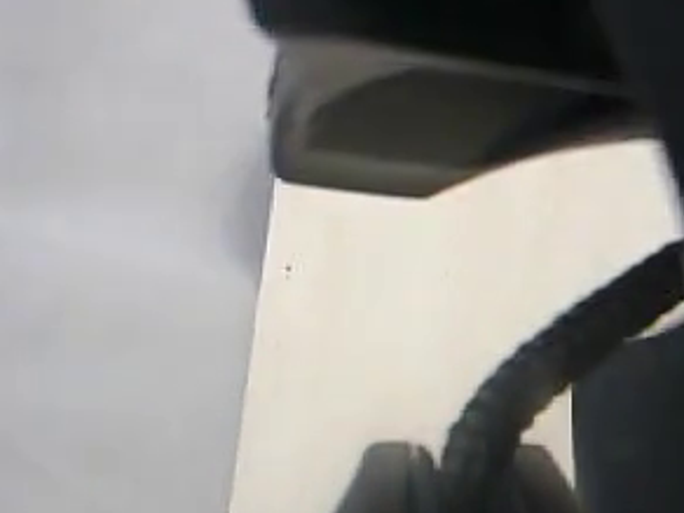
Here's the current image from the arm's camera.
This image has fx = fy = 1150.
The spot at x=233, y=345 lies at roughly 499 mm from the camera.
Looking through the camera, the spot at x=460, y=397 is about 389 mm away.
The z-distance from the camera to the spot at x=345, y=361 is 448 mm.
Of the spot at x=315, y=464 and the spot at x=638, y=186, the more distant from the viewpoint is the spot at x=315, y=464.
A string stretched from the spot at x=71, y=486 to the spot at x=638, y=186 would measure 245 mm.
